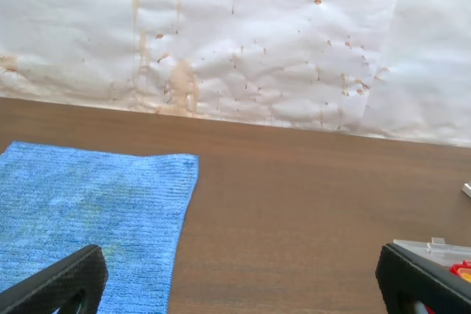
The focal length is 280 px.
how much further does the gripper need to advance to be level with the blue cloth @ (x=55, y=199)
No need to be exact.
roughly 20 centimetres

what sideways move puts the gripper in line with the blue cloth? No need to be exact.
left by 24 centimetres

